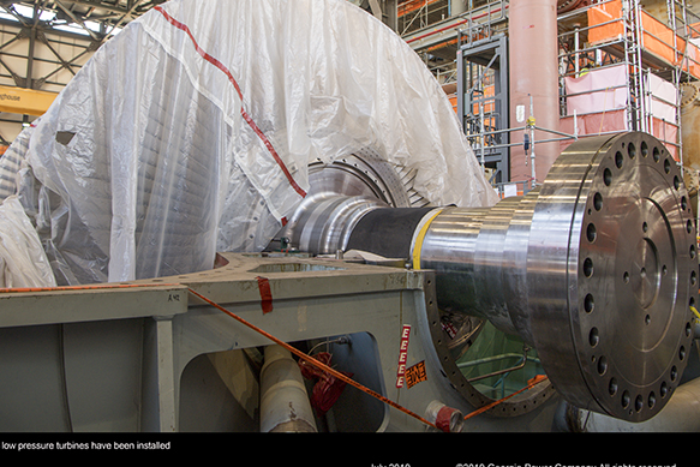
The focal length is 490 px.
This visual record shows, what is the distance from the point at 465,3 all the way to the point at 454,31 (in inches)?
32.5

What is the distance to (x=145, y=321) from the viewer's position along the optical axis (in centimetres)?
97

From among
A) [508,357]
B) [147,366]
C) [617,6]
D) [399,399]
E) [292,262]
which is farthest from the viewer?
[617,6]

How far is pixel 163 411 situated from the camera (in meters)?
0.94

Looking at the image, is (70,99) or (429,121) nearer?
(70,99)

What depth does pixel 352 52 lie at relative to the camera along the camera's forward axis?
258 centimetres

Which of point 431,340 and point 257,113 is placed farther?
point 257,113

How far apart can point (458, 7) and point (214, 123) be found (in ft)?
30.7

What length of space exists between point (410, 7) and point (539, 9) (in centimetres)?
702

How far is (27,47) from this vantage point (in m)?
13.1

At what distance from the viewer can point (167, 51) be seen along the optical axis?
2.07 metres

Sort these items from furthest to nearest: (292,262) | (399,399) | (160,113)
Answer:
(160,113), (292,262), (399,399)

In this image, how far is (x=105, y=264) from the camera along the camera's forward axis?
7.67ft

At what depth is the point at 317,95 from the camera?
2.41 metres

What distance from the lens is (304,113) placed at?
2313 mm

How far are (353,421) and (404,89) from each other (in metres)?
1.88

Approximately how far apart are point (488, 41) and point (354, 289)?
616 cm

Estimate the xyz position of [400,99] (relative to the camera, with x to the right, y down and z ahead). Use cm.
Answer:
(29, -77, 281)

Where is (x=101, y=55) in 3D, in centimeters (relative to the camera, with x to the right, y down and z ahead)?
(-108, -77, 210)

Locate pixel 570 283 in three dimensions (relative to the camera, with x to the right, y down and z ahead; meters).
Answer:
(0.44, 0.10, 0.99)

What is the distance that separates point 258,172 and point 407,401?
1176 mm

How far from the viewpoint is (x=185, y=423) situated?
129 cm

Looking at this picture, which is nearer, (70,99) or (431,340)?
(431,340)
